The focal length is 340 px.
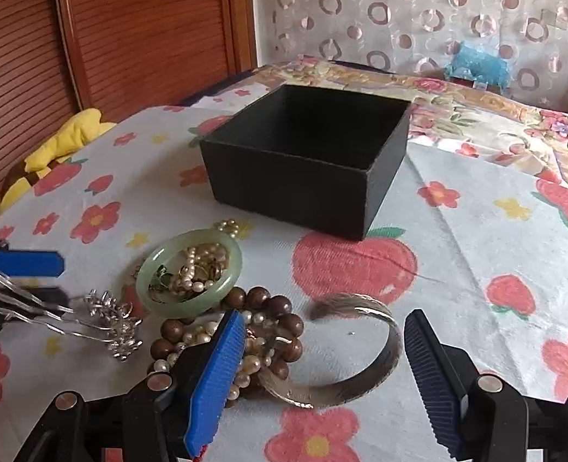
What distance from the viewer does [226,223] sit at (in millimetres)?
246

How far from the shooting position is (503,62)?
55.73 inches

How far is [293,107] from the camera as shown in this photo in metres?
0.311

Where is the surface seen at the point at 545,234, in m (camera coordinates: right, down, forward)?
(0.201, 0.002, 0.203)

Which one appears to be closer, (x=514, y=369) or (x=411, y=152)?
(x=514, y=369)

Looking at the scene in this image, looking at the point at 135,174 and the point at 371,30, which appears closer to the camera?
the point at 135,174

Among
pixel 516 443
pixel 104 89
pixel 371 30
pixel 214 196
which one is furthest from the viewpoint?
pixel 371 30

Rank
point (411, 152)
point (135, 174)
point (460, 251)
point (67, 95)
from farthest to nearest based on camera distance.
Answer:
point (67, 95) → point (135, 174) → point (411, 152) → point (460, 251)

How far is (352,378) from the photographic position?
151 millimetres

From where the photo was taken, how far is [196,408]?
0.072 m

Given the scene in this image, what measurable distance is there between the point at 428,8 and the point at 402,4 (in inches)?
5.97

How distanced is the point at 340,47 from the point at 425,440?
2213 mm

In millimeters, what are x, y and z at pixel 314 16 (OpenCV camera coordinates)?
(157, -1380, 1840)

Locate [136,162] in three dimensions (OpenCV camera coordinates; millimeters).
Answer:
(-165, -75, 344)

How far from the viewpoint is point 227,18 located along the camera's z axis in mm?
1167

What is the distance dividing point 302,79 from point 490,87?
1.060m

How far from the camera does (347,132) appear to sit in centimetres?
29.9

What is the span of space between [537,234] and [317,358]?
19.2cm

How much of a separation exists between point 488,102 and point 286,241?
1.195 meters

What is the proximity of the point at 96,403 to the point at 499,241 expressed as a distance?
0.811ft

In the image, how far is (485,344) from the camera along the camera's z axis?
0.499 ft

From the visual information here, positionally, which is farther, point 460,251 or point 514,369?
point 460,251

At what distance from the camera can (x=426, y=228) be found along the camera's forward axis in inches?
8.78
